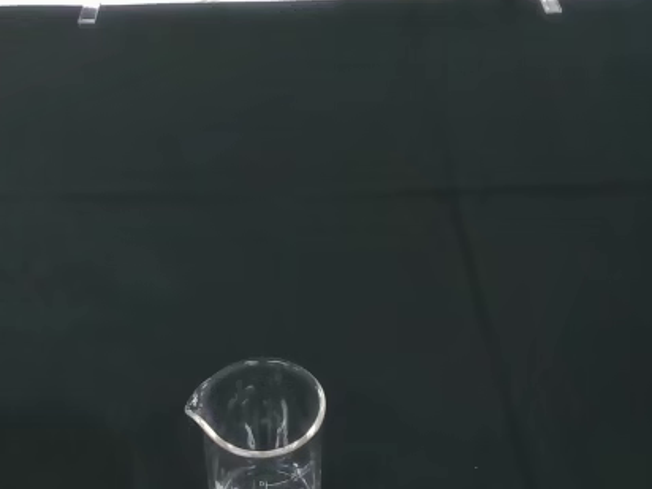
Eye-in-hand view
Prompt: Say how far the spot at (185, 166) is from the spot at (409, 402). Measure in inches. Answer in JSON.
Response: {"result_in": 12.2}

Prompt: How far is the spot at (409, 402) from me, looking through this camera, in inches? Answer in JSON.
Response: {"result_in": 25.1}

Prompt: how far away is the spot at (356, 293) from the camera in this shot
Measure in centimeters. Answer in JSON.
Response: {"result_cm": 71.4}

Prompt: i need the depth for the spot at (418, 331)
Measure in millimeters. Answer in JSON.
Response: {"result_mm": 686}

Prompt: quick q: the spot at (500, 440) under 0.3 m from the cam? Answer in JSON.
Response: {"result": false}

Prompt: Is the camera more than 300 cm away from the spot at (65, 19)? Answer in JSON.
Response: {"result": false}

